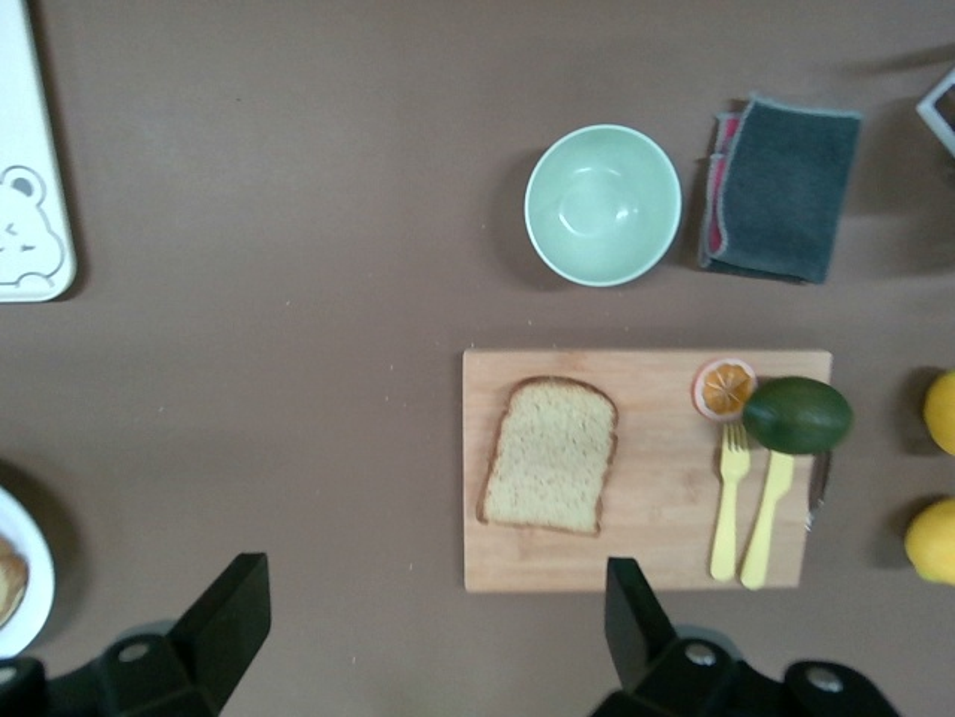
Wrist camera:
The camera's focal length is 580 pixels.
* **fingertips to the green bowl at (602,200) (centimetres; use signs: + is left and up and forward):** [-11.4, +15.5, +33.1]
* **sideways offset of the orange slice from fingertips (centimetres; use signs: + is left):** -22.9
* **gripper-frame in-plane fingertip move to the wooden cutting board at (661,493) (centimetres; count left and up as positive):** [-18.3, -10.7]
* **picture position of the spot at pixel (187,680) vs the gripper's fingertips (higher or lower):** lower
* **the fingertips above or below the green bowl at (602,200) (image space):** below
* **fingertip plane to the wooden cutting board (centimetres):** 36.4
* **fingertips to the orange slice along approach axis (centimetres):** 34.6
